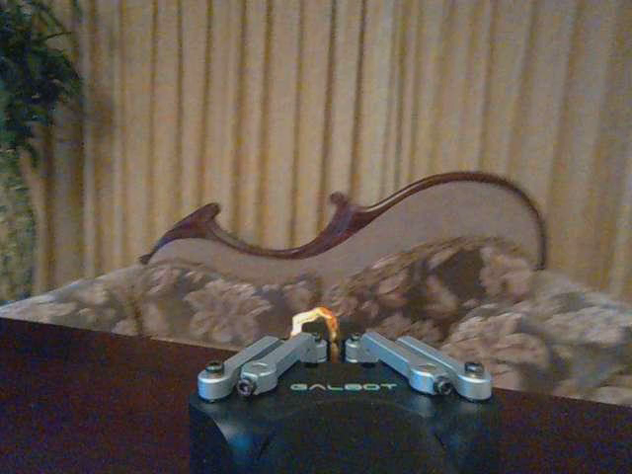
camera range to the point at (203, 80): 2.15 m.
straight-line distance the point at (183, 18) to the point at (216, 295): 1.63 m.
viewer distance to the point at (378, 117): 1.95 m.
the point at (34, 79) depth beyond the point at (216, 295): 0.23 m.
estimated depth of the point at (556, 371): 0.74 m.
camera depth of the point at (26, 155): 2.27 m.
camera range to the point at (183, 18): 2.12 m.
